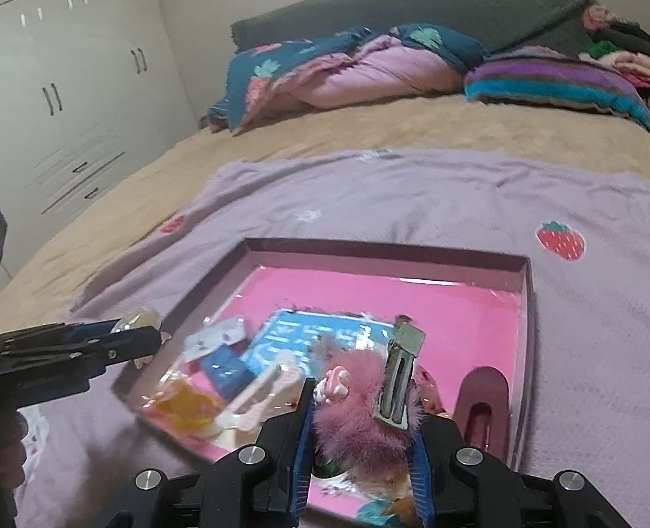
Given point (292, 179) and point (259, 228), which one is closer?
point (259, 228)

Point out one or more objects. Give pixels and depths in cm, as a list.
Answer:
- dark maroon oval hair clip (483, 405): 17.4 cm
- metal snap bar (396, 381): 10.2 cm

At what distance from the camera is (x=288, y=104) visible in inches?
48.13

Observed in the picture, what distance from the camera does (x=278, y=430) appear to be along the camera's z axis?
0.293ft

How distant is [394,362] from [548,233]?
31.3cm

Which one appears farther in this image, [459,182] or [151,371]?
[459,182]

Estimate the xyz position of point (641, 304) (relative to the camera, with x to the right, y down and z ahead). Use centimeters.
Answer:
(27.4, 2.6, 20.5)

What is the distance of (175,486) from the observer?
67 millimetres

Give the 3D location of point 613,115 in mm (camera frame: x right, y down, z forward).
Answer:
(840, -489, 697)

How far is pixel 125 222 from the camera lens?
0.778 meters

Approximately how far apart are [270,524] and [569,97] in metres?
1.134

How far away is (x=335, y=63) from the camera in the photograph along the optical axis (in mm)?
1088

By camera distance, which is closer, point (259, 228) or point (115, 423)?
point (115, 423)

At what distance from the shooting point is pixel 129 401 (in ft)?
0.831

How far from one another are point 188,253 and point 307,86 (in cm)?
93.1

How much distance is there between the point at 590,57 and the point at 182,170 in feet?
6.239

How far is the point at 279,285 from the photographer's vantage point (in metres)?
0.361

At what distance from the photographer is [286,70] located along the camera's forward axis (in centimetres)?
110.1
